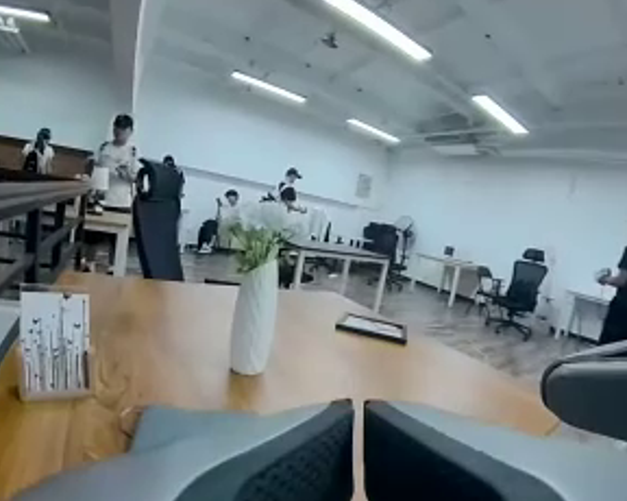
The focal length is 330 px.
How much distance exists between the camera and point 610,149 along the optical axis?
3.897 m

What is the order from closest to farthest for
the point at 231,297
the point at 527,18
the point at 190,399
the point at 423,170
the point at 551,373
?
the point at 551,373 < the point at 190,399 < the point at 231,297 < the point at 527,18 < the point at 423,170

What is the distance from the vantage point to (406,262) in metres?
6.636

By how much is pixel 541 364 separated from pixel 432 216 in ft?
13.190

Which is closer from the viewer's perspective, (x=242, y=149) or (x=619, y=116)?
(x=619, y=116)

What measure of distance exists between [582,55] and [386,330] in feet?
15.270

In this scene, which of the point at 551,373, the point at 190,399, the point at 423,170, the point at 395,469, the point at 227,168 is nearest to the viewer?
the point at 395,469

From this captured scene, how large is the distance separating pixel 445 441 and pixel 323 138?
6998mm

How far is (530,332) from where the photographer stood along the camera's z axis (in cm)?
413.2

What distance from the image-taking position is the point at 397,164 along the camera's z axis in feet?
22.694

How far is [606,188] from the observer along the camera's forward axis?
412.5 cm

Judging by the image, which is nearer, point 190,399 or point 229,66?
point 190,399

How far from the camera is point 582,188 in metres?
4.428

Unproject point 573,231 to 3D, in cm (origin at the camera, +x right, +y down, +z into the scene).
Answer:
(423.8, -30.2, 443.0)

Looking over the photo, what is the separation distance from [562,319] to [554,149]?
2895 mm

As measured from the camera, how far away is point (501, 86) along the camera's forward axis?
4.391 meters

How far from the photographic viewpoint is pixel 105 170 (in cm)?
255.6

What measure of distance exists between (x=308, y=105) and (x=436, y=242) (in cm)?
377.5

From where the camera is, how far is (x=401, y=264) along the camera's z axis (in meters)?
6.359

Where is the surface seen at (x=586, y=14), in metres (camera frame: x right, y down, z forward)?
(2.846, -2.574, 2.348)

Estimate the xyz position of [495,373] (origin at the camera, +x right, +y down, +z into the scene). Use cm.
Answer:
(45.5, 31.8, 73.3)

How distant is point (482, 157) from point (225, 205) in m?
5.107
